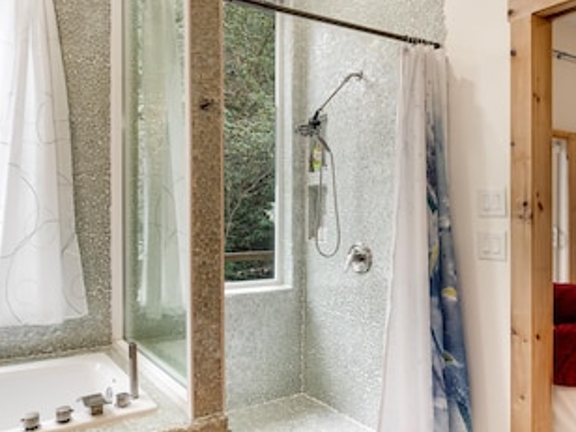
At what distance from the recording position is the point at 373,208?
8.37 feet

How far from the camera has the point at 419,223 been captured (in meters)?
2.01

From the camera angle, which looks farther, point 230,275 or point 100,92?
point 230,275

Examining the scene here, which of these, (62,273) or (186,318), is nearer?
(186,318)

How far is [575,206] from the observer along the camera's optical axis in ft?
13.1

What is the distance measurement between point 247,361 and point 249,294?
0.40 metres

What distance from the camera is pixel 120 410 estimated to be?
5.00ft

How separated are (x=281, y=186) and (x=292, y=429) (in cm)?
139

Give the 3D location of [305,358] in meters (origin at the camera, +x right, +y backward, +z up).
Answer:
(0.09, -2.93, -0.89)

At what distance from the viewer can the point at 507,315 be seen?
6.51ft

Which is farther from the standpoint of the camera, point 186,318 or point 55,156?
point 55,156

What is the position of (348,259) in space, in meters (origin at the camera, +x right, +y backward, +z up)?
(0.32, -2.65, -0.24)

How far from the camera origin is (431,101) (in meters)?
2.10

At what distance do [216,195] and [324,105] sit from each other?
1.46 meters

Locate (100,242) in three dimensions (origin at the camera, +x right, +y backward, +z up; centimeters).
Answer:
(-94, -224, -13)

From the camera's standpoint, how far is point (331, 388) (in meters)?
2.76

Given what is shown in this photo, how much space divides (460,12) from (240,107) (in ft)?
4.10

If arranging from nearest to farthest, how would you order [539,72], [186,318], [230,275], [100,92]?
[186,318] < [539,72] < [100,92] < [230,275]

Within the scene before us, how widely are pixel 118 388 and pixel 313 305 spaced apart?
1.35 metres

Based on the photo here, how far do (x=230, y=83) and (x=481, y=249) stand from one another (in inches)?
64.1

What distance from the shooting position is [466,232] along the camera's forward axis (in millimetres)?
2126

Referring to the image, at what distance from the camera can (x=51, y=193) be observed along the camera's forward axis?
78.4 inches

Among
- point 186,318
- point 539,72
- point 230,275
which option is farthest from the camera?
point 230,275
